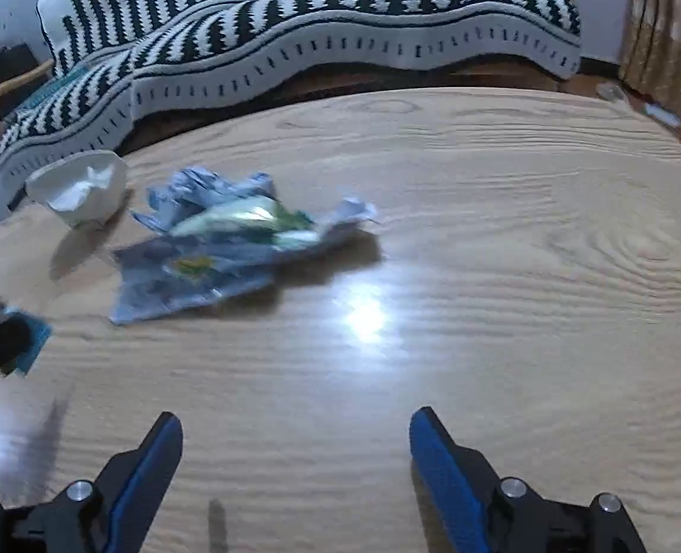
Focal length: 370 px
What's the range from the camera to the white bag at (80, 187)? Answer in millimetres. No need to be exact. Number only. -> 227
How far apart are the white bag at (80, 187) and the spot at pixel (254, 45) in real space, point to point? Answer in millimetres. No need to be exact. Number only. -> 587
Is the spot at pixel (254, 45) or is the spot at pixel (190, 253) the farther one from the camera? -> spot at pixel (254, 45)
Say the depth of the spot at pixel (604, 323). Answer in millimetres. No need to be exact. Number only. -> 147
